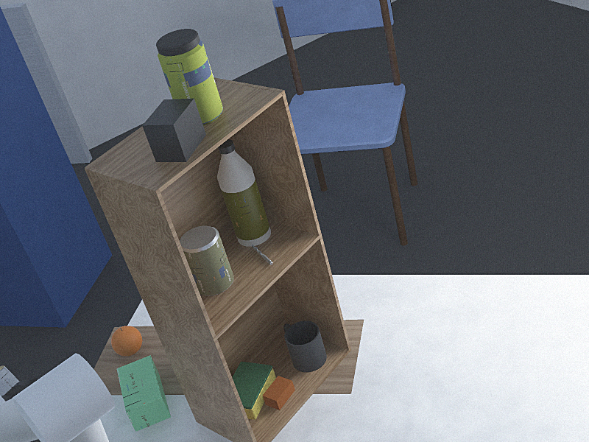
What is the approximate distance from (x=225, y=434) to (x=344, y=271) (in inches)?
57.36

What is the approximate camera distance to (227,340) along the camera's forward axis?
1719 mm

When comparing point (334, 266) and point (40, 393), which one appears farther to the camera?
point (334, 266)

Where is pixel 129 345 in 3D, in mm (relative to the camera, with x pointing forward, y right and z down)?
(1874, -372, 280)

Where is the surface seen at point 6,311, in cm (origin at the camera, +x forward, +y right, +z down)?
(317.1, -109.7, 34.3)

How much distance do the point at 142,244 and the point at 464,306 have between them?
764mm

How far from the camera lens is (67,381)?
1.05 meters

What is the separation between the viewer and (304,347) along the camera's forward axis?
1.69 metres

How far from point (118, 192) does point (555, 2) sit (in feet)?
12.14

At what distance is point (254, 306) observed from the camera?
5.779ft

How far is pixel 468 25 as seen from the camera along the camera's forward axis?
444.2 cm

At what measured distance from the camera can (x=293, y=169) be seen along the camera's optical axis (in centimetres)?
151.0

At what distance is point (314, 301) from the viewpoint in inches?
68.31

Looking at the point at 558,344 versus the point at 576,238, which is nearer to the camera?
the point at 558,344

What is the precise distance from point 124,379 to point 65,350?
1.37m

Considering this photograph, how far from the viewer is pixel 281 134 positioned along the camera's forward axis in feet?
4.83

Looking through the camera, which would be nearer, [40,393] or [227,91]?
[40,393]
